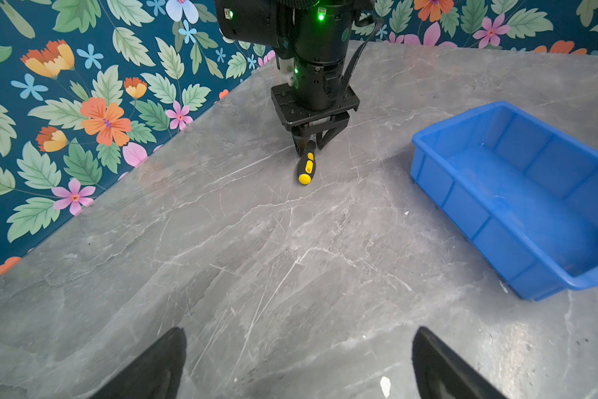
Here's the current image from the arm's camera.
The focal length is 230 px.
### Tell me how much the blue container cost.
The photo can't show what the blue container cost.

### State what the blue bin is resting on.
The blue bin is resting on a grey marbled surface.

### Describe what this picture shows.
A black robot arm with green lights holds a black and yellow object over a grey marbled surface, with an empty blue plastic bin to the right and colourful floral-patterned material behind, while two dark gripper fingers show at the bottom edge.

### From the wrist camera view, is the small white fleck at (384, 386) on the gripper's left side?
no

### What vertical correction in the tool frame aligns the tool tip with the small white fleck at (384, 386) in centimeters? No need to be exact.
13 down

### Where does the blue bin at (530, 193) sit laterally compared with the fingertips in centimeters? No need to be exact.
28 right

